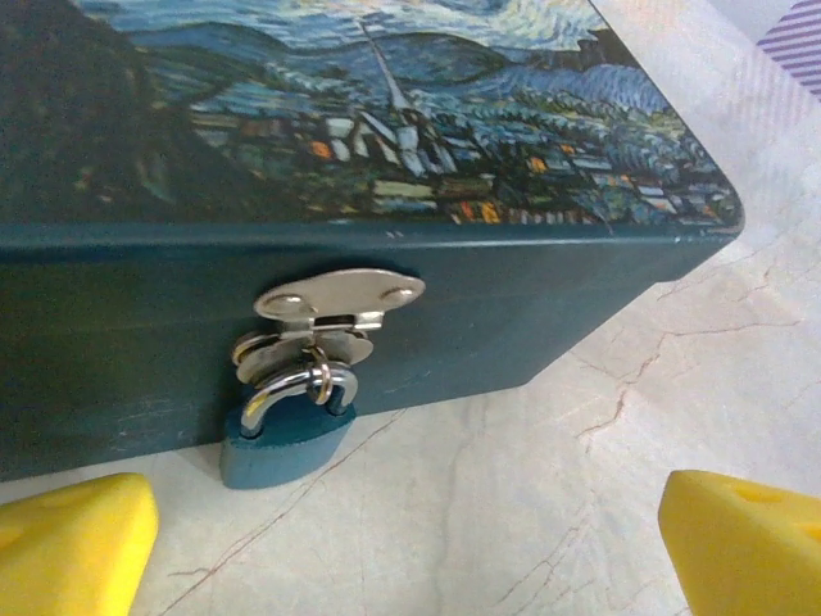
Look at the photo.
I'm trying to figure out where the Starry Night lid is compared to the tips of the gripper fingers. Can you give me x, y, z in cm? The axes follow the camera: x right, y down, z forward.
(0.7, -6.6, -1.3)
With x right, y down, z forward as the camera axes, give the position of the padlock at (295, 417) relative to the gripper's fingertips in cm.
(-2.2, -1.4, 0.4)
